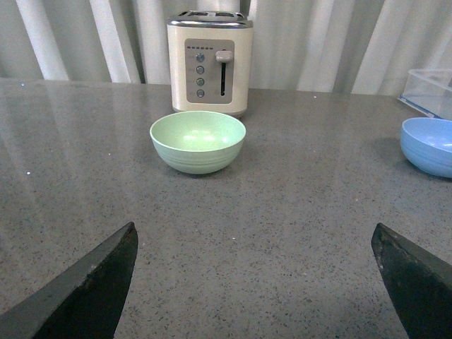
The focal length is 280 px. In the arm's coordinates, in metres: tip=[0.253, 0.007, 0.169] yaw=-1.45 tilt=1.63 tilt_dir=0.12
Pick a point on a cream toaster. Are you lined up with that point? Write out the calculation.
Cream toaster: at (209, 63)
Spot straight below the gripper: below the picture
Error right in the picture ≈ -0.037 m
Error up in the picture ≈ 0.444 m
Picture right, in the arm's axes = (cos(yaw), sin(yaw)) = (cos(-1.45), sin(-1.45)) = (0.121, -0.993)
Picture up, in the arm's axes = (-sin(yaw), cos(yaw)) = (0.993, 0.121)
Move = error right × picture right + error up × picture up = -0.037 × (0.121, -0.993) + 0.444 × (0.993, 0.121) = (0.436, 0.090) m
New position = tip + move = (0.253, 0.007) + (0.436, 0.090) = (0.689, 0.097) m
Length of the move = √(0.436² + 0.090²) = 0.445 m
Lined up (within 0.02 m)? 0.445 ≥ 0.02, so no
